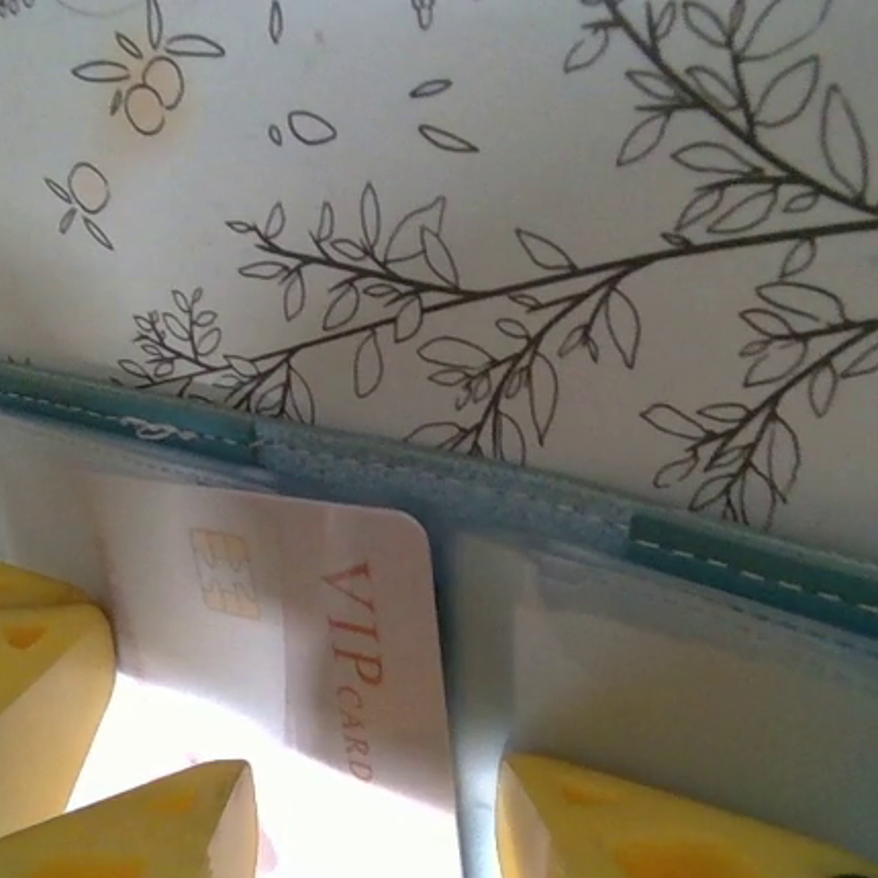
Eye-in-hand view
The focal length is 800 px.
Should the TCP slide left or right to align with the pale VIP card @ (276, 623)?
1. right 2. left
2
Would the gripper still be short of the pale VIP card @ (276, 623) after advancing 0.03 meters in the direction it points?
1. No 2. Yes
1
